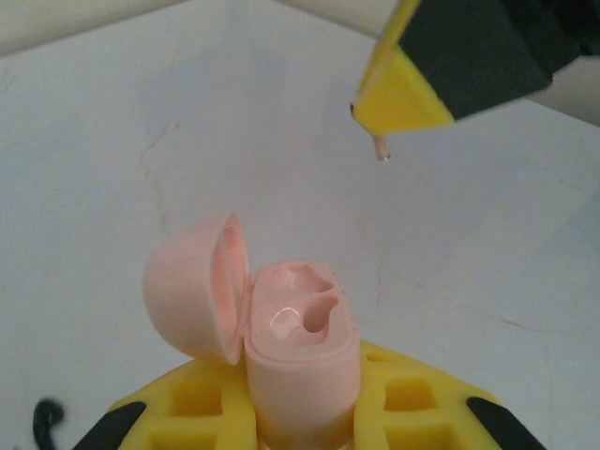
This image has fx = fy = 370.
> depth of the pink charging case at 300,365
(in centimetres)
5.5 centimetres
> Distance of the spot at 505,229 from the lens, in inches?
14.1 inches
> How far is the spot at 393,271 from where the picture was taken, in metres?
0.302 metres
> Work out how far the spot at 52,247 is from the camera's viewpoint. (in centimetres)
26.5 centimetres
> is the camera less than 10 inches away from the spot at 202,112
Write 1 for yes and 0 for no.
0
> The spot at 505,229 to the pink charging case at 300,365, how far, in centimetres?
36.5 centimetres
